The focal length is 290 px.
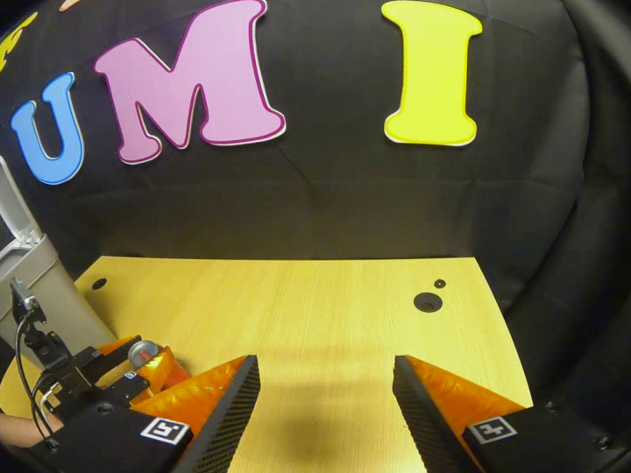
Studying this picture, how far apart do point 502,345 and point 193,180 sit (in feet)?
2.196

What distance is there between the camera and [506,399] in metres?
0.075

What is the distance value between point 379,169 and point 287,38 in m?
0.294

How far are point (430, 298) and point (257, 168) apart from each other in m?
0.427

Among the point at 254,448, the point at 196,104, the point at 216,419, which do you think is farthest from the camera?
the point at 196,104

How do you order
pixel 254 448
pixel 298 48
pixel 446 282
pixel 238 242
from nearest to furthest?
pixel 254 448, pixel 298 48, pixel 446 282, pixel 238 242

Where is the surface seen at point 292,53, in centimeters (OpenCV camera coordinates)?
(-3.4, -31.2, 33.6)

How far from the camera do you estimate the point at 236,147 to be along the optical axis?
45.0 centimetres

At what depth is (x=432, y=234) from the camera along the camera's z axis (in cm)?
54.7

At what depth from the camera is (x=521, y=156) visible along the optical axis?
1.330 feet

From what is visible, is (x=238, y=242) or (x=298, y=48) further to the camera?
(x=238, y=242)

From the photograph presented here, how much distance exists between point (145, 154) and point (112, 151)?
9.2cm

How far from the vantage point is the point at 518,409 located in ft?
0.216

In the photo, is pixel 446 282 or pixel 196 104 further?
pixel 446 282

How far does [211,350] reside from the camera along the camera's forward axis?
1.425ft

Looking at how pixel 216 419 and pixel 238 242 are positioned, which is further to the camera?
pixel 238 242

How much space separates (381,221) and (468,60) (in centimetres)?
38.4

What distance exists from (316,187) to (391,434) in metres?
0.469

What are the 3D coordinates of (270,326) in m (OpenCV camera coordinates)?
(-0.082, 0.185, 0.482)

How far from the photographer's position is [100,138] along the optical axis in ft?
1.404

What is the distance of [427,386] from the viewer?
0.102 m

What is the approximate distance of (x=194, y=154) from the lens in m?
0.461

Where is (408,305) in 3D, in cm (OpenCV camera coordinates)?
(17.7, 14.6, 49.5)
